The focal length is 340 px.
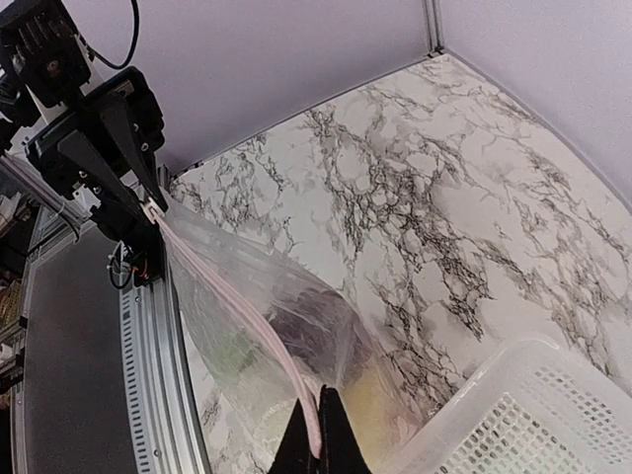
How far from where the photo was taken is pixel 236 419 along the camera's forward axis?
15.72 inches

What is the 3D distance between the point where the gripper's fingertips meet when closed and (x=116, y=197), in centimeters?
17.7

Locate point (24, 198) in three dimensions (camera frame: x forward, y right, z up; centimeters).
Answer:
(101.2, -111.5, 14.0)

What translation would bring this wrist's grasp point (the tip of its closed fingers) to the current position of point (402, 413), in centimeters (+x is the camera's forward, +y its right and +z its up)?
(25.2, 10.7, -15.3)

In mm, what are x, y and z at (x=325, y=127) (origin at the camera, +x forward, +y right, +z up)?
(640, 34, 207)

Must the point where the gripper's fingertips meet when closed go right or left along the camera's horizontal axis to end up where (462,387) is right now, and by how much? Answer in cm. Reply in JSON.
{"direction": "right", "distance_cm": 17.7}

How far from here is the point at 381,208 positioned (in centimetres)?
50.3

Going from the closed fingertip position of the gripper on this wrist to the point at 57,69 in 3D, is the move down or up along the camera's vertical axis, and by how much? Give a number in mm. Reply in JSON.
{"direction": "up", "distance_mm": 142}

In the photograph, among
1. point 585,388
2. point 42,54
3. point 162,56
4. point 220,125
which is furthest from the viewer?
point 220,125

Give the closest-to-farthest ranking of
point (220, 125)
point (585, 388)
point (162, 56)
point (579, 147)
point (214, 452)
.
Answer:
point (585, 388) < point (214, 452) < point (579, 147) < point (162, 56) < point (220, 125)

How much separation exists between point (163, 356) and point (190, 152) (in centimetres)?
46.4

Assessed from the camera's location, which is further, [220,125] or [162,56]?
[220,125]

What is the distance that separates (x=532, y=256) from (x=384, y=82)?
1.548 feet

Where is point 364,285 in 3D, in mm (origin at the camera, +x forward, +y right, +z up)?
(448, 76, -68)

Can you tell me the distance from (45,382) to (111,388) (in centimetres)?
23.4

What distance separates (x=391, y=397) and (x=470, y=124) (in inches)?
18.19

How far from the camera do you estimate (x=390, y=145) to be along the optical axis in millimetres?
563

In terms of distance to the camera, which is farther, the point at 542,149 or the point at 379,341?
the point at 542,149

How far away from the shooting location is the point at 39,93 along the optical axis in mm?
138

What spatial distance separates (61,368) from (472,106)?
966mm

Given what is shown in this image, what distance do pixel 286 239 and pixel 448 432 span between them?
356 mm

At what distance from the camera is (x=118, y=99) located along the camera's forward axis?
19.0 centimetres

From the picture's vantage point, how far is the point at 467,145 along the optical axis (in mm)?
513

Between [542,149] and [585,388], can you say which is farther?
[542,149]

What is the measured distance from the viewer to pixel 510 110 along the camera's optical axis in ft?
1.714

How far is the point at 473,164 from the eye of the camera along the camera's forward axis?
19.33 inches

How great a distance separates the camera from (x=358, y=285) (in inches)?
17.72
